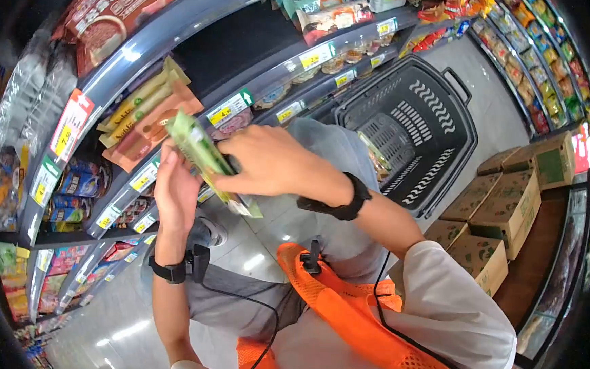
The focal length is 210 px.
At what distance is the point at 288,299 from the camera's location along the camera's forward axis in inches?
18.00

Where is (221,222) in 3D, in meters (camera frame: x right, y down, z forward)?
(-0.301, 0.157, 0.815)

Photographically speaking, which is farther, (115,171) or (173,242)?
(115,171)

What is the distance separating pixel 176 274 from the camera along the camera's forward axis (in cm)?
26.1

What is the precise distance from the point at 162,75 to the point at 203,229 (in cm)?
50.1

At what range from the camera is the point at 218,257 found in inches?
30.50

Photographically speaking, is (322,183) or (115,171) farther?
(115,171)

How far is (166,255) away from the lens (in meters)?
0.248

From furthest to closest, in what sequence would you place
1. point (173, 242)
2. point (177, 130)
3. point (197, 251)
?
point (197, 251) → point (173, 242) → point (177, 130)

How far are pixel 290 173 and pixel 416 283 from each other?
220 millimetres

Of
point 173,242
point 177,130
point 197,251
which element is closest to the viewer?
point 177,130

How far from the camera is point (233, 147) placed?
243mm

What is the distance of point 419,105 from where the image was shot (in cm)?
66.0

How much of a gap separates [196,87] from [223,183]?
237 mm

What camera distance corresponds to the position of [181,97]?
0.963 feet

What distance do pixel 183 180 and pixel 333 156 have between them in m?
0.237

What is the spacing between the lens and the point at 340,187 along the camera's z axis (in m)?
0.248

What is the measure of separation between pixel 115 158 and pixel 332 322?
45.9cm

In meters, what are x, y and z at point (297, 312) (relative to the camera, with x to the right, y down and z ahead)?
(0.007, 0.295, 0.417)

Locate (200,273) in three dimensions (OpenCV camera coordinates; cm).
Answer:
(-16.1, 15.3, 30.7)

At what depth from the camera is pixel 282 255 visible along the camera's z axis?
55.2 cm

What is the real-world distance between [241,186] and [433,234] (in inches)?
33.82
